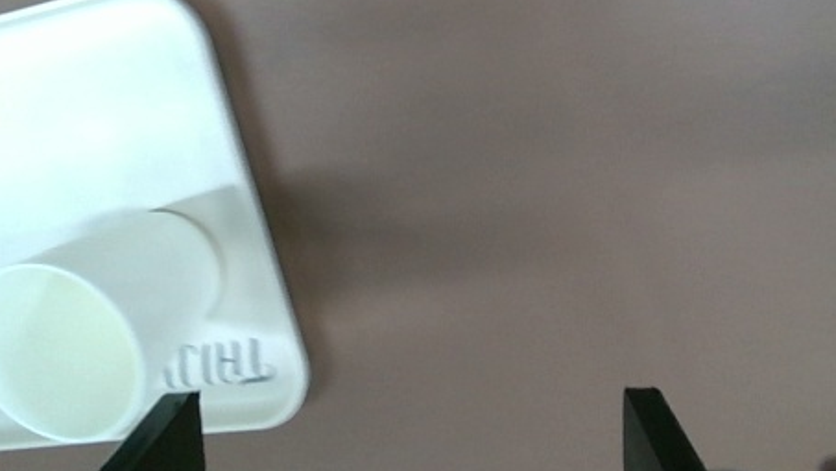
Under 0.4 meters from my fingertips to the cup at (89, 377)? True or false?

true

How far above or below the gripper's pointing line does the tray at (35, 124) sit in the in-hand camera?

0.047 meters up

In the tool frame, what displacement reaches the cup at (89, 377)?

0.138 meters left, 0.050 meters down, 0.120 meters forward

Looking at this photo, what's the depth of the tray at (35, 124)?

around 0.336 meters

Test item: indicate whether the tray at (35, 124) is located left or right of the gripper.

left

